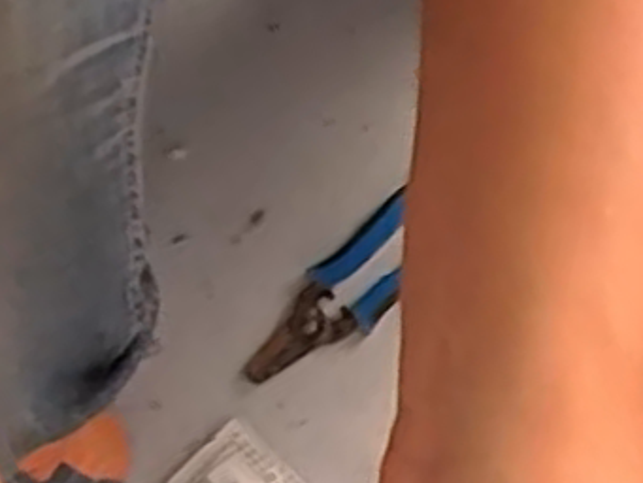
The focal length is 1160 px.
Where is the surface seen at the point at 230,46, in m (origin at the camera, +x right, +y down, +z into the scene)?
(-0.058, -0.128, 0.793)

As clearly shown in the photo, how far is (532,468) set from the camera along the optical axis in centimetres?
21.5

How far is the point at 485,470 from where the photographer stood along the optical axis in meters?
0.220

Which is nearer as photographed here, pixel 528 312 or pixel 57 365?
pixel 528 312

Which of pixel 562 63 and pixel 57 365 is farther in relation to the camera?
pixel 57 365

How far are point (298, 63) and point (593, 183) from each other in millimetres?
575

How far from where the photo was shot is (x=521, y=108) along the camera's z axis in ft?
0.800

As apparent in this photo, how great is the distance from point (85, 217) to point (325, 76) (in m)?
0.405

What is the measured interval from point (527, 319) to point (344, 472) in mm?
529

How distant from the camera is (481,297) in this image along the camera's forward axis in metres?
0.236

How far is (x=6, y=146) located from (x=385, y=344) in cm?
41.1

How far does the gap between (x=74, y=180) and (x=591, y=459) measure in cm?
24.5

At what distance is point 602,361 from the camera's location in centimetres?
22.2

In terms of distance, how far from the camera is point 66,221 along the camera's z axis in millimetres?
400

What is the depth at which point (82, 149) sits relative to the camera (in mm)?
418

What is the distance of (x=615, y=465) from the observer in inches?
8.42

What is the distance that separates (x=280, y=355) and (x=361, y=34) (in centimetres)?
22.5

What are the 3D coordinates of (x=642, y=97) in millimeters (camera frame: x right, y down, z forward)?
(67, -30, 240)

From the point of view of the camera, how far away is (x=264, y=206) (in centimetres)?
76.5

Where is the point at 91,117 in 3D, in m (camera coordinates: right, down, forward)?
(-0.081, -0.043, 0.429)
